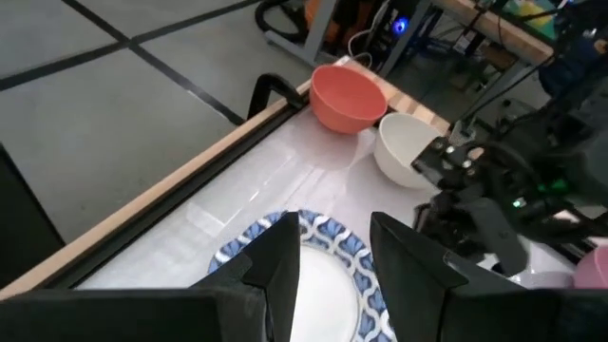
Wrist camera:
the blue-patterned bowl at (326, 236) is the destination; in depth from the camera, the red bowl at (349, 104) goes closer
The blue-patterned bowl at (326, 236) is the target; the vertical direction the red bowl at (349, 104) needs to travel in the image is down.
